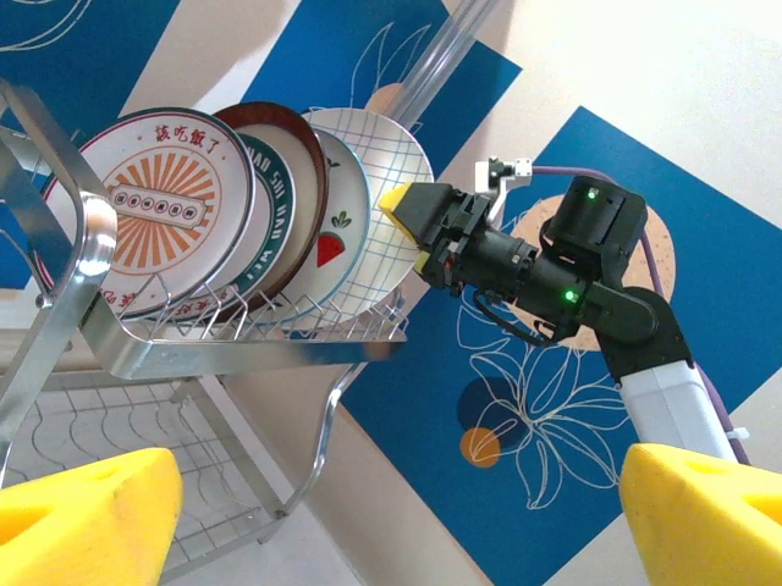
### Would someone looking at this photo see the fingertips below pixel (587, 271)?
Yes.

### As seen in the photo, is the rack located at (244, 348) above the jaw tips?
Yes.

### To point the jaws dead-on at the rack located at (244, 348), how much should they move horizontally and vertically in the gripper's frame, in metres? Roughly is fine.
The gripper should go 0.11 m left and 0.11 m down.

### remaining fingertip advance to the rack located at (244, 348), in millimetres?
Around 223 mm forward.

